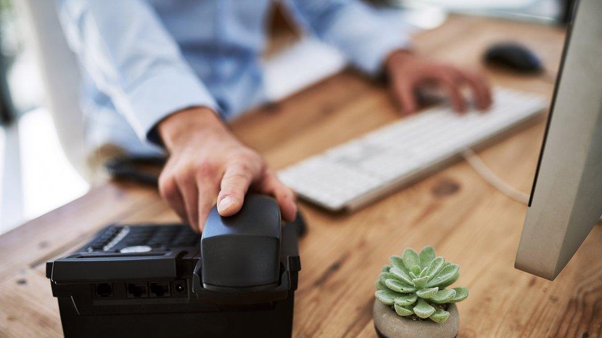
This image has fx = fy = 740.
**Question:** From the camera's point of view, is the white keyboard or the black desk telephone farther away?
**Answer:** the white keyboard

